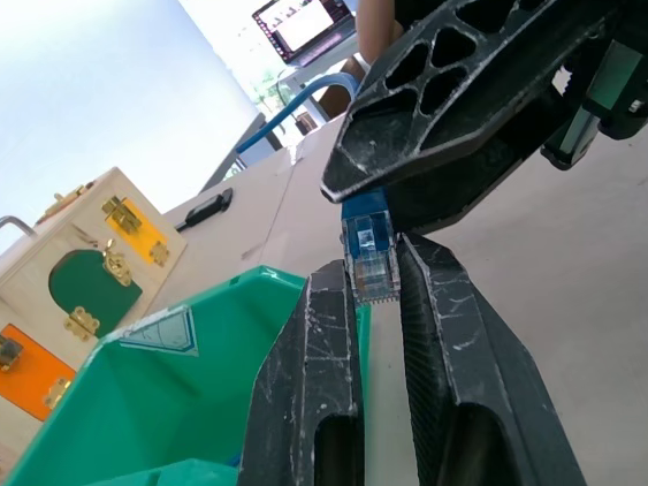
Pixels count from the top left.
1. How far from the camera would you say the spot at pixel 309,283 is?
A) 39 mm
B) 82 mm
B
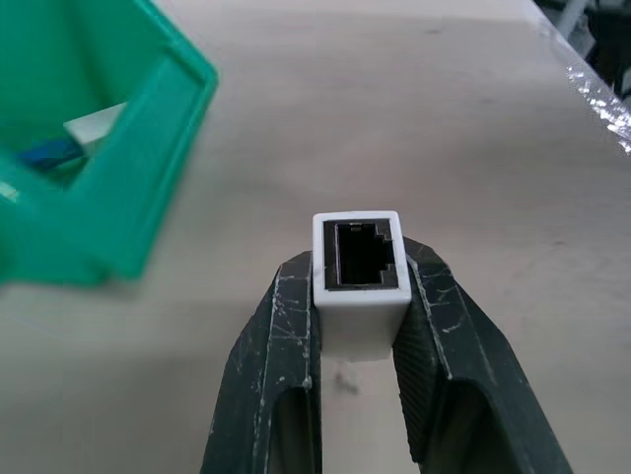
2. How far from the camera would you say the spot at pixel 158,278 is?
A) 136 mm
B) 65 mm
A
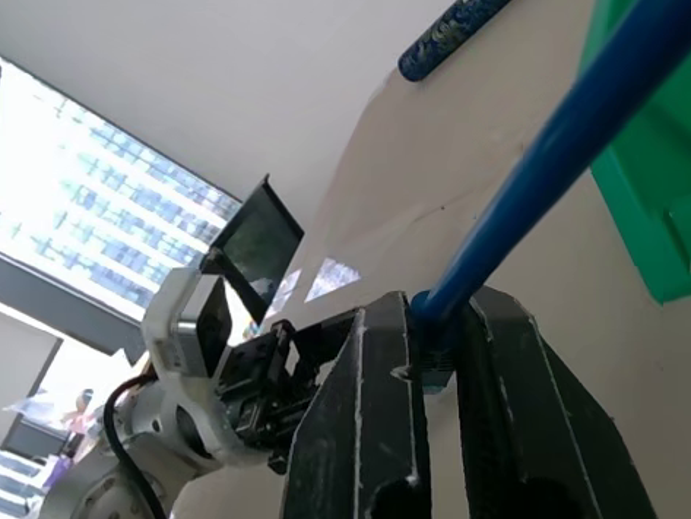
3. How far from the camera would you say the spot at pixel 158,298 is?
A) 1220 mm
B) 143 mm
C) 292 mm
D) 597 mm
C
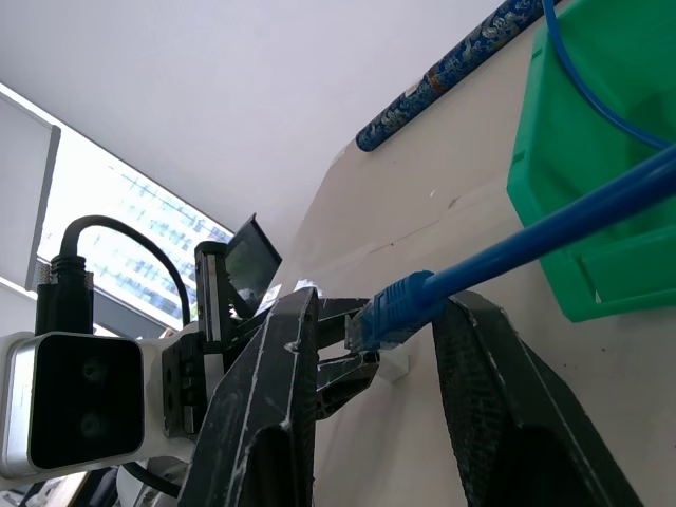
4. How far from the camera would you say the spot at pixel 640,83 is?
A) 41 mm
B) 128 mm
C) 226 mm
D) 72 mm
C
